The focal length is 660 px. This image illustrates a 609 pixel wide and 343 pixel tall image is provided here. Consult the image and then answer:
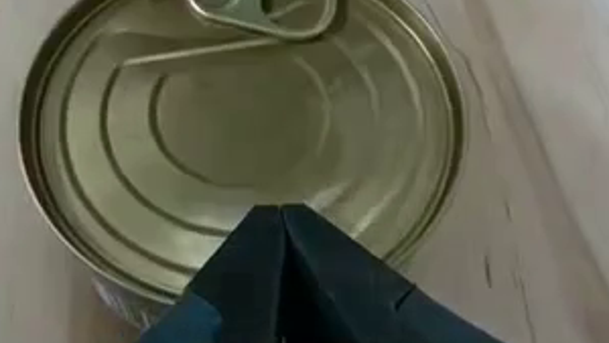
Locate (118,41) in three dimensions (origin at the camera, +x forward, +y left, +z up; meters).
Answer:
(0.132, 0.039, 0.027)

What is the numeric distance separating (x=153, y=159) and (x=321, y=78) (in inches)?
1.47

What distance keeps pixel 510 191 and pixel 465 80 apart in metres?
0.032

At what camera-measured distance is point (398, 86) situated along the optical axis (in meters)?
0.133

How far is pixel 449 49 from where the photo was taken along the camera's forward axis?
17.9 cm

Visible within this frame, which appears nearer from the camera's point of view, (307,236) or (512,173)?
(307,236)

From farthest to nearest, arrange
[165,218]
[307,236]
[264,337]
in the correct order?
[165,218] > [307,236] > [264,337]

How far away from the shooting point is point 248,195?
0.122 metres

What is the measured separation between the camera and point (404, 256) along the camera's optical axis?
0.392 ft

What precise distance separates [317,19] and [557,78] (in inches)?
2.90

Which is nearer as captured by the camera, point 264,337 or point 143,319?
point 264,337

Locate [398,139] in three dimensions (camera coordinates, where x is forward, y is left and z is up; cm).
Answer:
(12.9, -1.8, 0.6)

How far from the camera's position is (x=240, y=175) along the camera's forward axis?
0.123 m

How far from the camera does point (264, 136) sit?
12.7 centimetres

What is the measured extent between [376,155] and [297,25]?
3.3cm

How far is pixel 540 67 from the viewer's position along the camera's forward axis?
0.583ft

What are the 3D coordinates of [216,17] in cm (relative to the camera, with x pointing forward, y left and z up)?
(13.5, 1.9, 3.2)

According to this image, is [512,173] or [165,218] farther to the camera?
[512,173]

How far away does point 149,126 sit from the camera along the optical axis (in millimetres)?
125

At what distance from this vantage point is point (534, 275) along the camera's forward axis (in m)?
0.150

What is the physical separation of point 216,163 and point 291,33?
3.2 centimetres

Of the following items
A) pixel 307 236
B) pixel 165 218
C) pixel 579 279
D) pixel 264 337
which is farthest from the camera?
pixel 579 279
